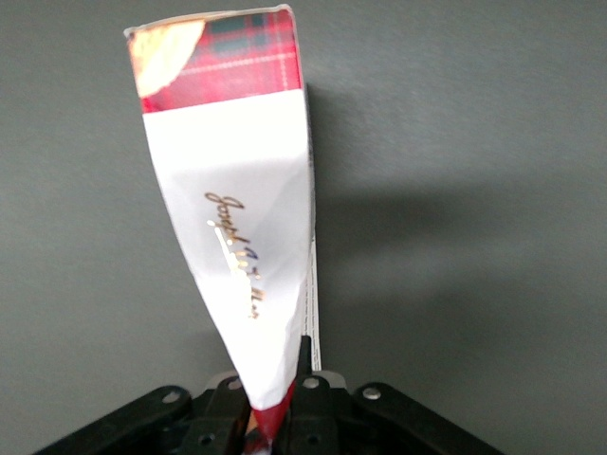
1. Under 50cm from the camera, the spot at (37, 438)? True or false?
True.
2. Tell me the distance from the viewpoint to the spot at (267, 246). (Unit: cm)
The spot at (267, 246) sits about 9.6cm away.
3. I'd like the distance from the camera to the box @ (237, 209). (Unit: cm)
9.4cm or so.
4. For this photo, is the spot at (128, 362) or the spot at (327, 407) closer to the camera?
The spot at (327, 407) is closer to the camera.
